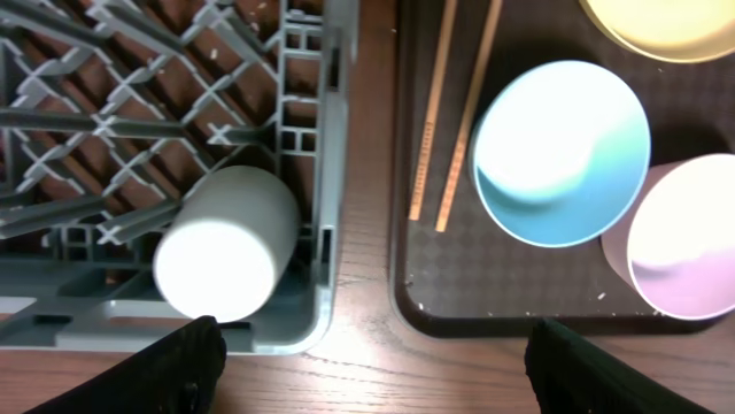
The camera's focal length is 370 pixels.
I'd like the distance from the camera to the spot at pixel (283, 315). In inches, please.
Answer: ~8.5 in.
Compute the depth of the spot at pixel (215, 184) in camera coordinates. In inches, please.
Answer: ~8.3 in.
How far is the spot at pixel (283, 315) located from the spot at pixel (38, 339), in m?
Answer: ~0.120 m.
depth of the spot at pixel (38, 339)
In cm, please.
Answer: ~18.5 cm.
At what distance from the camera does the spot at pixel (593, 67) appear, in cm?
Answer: ~22.8 cm.
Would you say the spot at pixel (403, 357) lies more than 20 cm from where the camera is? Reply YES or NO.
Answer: YES.
